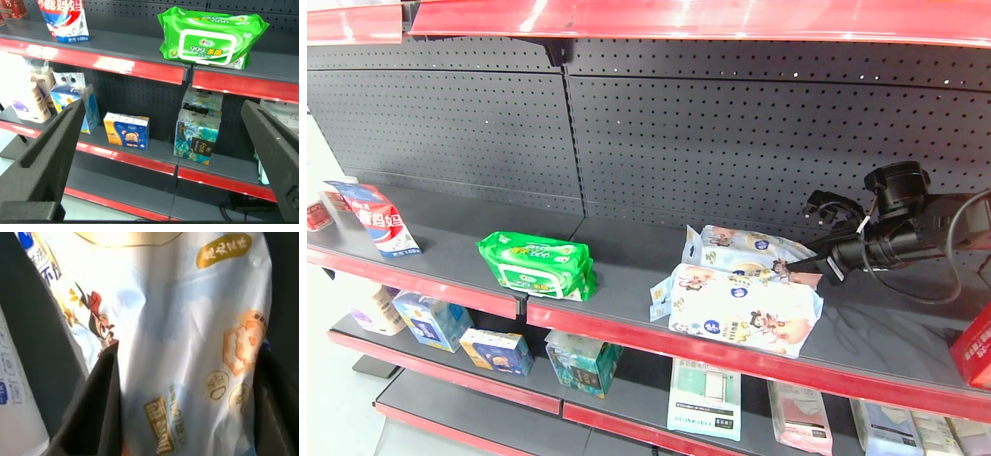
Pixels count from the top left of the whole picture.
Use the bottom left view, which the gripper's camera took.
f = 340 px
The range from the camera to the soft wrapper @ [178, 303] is 0.106 m.
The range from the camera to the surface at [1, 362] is 0.146 m.
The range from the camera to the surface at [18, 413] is 0.148 m.
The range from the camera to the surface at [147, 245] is 0.101 m.
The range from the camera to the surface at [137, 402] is 0.104 m.
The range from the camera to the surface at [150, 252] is 0.102 m.
